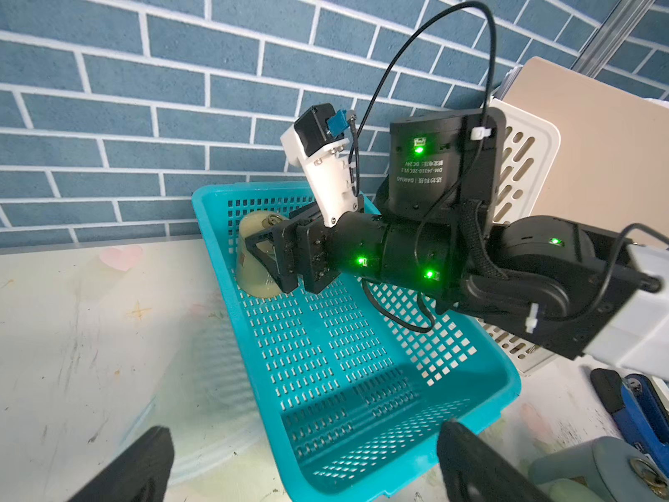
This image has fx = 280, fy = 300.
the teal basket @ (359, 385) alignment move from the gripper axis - right: 3 inches / down: 8 inches
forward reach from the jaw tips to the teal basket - 7 inches
